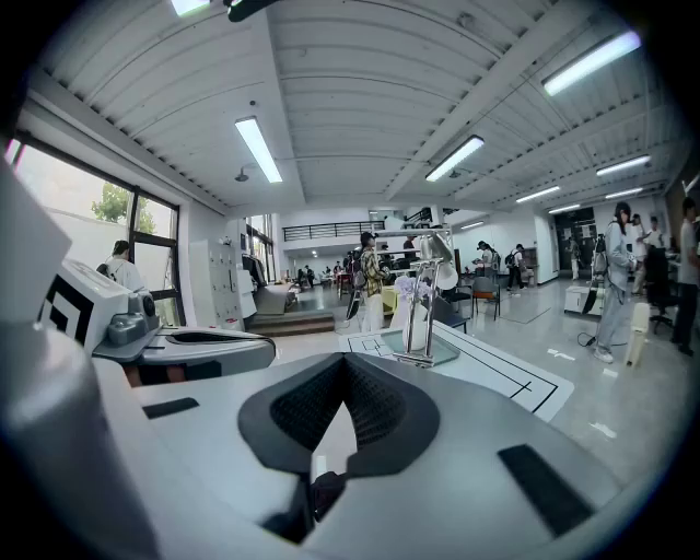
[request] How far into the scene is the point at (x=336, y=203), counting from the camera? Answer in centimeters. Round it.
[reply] About 358 cm.
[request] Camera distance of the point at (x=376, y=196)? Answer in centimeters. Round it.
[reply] About 365 cm.
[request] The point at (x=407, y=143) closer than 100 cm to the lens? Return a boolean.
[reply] False
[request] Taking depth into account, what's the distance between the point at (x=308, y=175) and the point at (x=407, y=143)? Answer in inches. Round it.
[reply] About 67 in.
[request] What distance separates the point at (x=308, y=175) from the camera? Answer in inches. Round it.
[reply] About 104 in.
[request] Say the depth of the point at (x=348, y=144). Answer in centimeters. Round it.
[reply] About 196 cm.
